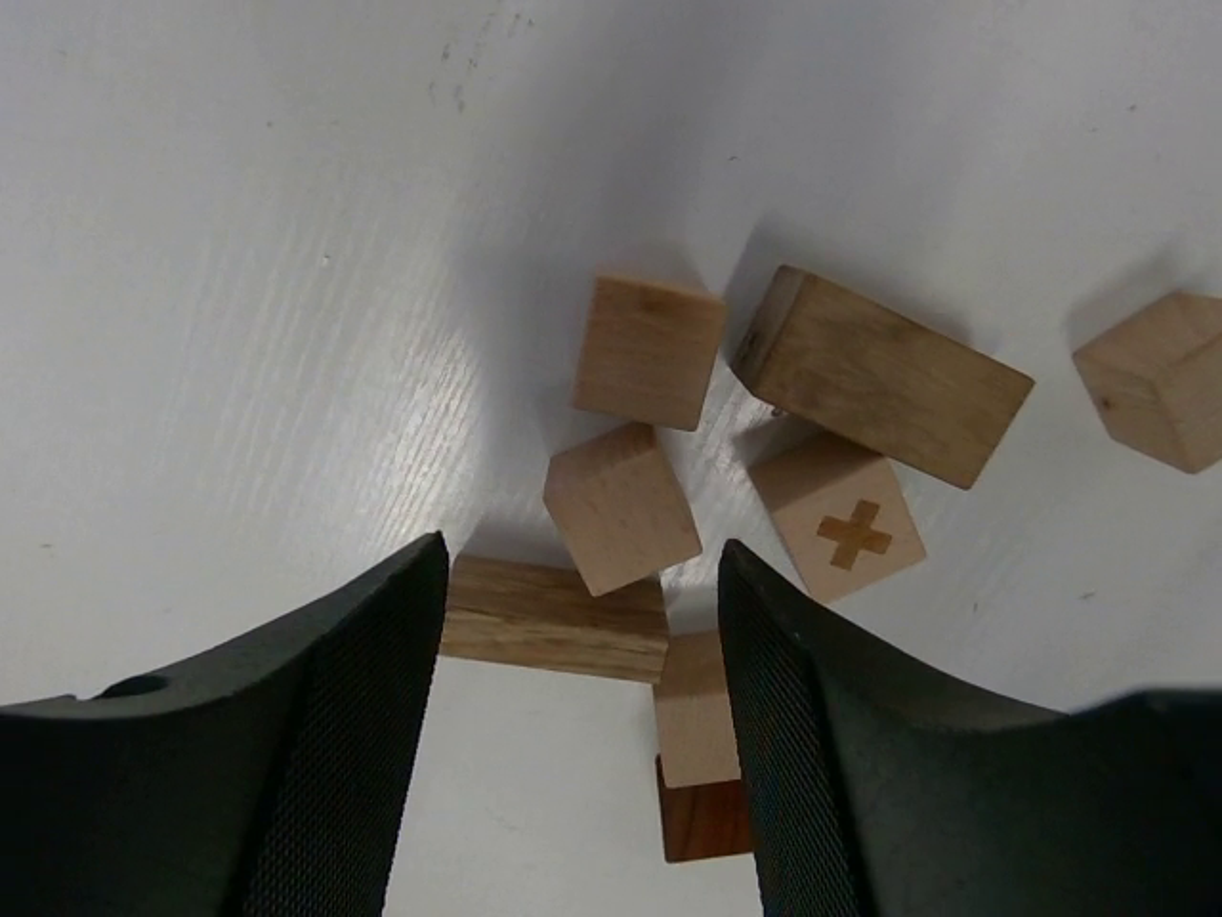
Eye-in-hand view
Prompt: Splitting the image down the middle and listing items per half, on which half's list, right or left, does the cross-marked cube at (x=841, y=512) not appear?
Response: left

Prompt: With x increasing to the right across the image, is the x-coordinate of the long block at (x=883, y=375) greater than that of the tan block at (x=692, y=709)?
Response: yes

Prompt: Would a block dropped immediately to the image-left of the tan block at (x=692, y=709) crowd the space between the tan block at (x=692, y=709) and the long block at (x=883, y=375)?
Response: no

